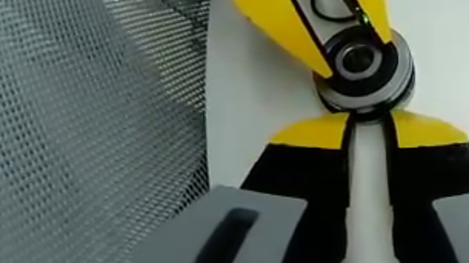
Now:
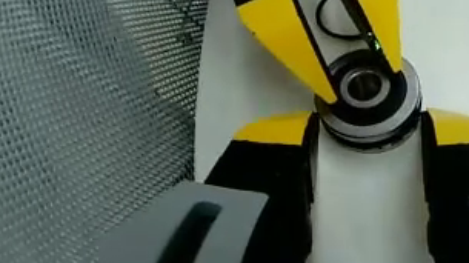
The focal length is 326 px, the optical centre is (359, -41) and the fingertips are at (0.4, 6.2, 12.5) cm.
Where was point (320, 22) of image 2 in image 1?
[314, 7]
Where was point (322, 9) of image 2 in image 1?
out of view
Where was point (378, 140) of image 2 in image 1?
[373, 110]
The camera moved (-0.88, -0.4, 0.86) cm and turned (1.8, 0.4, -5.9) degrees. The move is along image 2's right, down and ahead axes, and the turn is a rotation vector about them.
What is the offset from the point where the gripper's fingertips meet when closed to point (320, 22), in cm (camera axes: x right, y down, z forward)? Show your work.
Match in image 1: (314, 7)
Lens distortion: small
With the camera's turn undone = (314, 7) rotated by (-1.8, -0.4, 5.9) degrees = (306, 13)
Disparity in x = 306 - 320 = -14 px
Pixels from centre = 306 - 359 = -53 px
Depth = (focal length * move right - pixels from centre * move ahead) / disparity = (326 * (-0.88) - (-53) * 0.86) / (-14) = (-286.88 - (-45.58)) / (-14) = -241.3 / (-14) = 17.2 cm
Right of the camera = (x - centre x) * depth / focal length = (320 - 359) * 17.2 / 326 = -2.1 cm
Down from the camera = (y - centre y) * depth / focal length = (22 - (-41)) * 17.2 / 326 = 3.3 cm
From the fingertips = (right, down, depth) - fingertips = (-2.1, 3.3, 17.2) - (0.4, 6.2, 12.5) = (-2.5, -2.9, 4.7) cm
Between the fingers? no
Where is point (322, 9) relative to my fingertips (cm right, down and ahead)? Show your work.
Match in image 1: out of view, so can't triangulate
Depth by eye: about 18.4 cm
Right of the camera = (x - centre x) * depth / focal length = (322 - 359) * 18.4 / 326 = -2.1 cm
Down from the camera = (y - centre y) * depth / focal length = (9 - (-41)) * 18.4 / 326 = 2.8 cm
From the fingertips = (right, down, depth) - fingertips = (-2.1, 2.8, 18.4) - (0.4, 6.2, 12.5) = (-2.5, -3.4, 5.9) cm
Between the fingers? no
